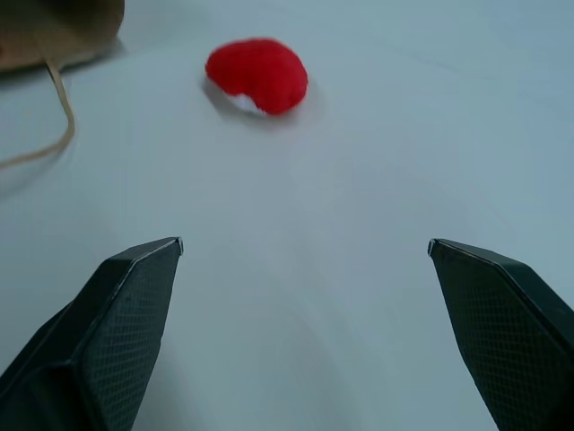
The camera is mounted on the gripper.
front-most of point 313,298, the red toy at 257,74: Point 313,298.
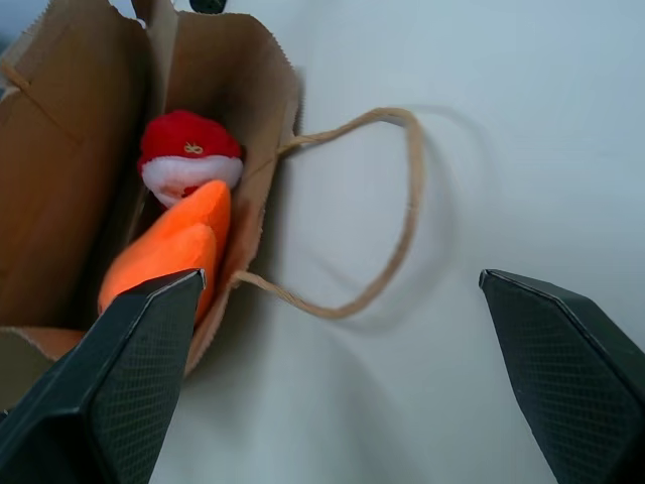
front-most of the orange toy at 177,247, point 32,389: Point 32,389.
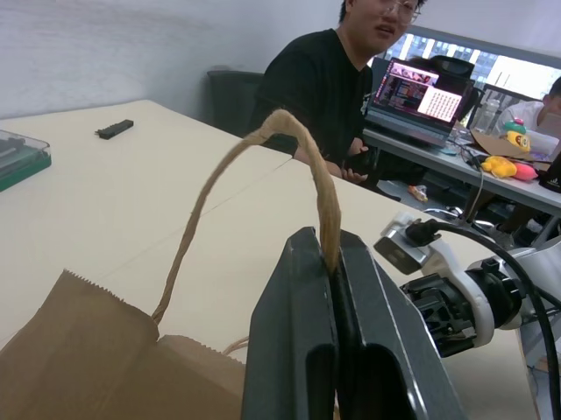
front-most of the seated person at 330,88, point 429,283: Point 429,283.
